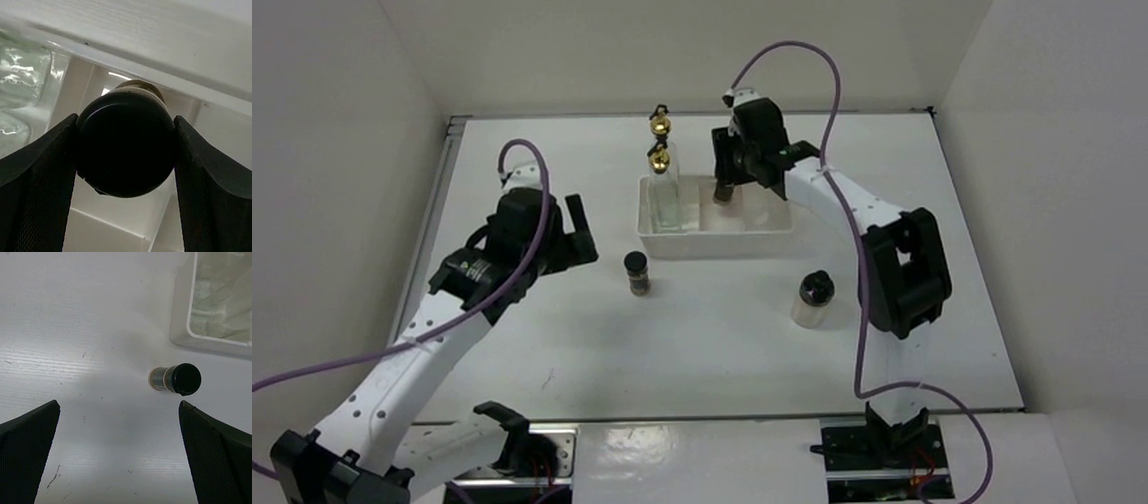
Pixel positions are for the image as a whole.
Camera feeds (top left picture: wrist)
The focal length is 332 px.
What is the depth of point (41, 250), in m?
0.091
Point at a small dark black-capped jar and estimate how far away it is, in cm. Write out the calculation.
Location: (126, 142)
Edges: (103, 95), (145, 194)
Apparent size = √((145 - 103)² + (194 - 95)²) = 108 px
Real size ≈ 4.1 cm
Distance from the camera = focal length · real size / apparent size = 332 · 4.1 / 108 = 12.6 cm
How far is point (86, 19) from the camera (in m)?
0.276
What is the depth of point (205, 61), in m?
0.264
